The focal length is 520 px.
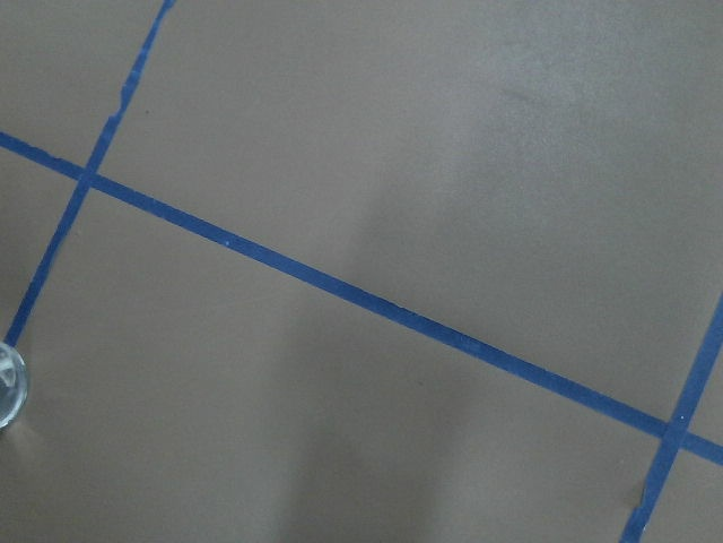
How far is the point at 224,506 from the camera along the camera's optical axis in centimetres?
32.4

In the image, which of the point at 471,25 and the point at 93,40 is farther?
the point at 93,40

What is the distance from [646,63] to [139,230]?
1.109 feet

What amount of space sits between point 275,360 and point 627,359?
0.688 feet

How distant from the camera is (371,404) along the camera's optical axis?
0.318 meters

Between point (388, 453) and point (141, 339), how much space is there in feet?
0.574

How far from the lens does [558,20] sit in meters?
0.325

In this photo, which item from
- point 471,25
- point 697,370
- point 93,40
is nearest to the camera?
point 697,370

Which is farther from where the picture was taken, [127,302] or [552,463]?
[127,302]

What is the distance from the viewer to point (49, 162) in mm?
365

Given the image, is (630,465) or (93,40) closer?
(630,465)

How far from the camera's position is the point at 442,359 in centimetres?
31.5

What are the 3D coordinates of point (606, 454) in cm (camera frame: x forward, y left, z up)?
(29.7, -13.9, -10.5)

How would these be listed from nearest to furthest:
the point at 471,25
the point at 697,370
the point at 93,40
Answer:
the point at 697,370
the point at 471,25
the point at 93,40

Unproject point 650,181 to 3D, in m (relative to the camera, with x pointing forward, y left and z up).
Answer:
(0.308, -0.170, 0.052)

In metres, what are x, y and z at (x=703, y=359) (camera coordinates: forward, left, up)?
(0.295, -0.193, -0.051)

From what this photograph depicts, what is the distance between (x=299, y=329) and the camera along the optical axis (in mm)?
329

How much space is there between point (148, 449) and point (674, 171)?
36.6 centimetres

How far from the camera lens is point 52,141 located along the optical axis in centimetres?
36.6

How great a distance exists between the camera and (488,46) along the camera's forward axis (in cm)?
33.0

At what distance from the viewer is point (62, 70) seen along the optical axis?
1.217 ft

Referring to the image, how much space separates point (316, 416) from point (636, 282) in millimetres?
206

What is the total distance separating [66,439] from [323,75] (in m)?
0.294
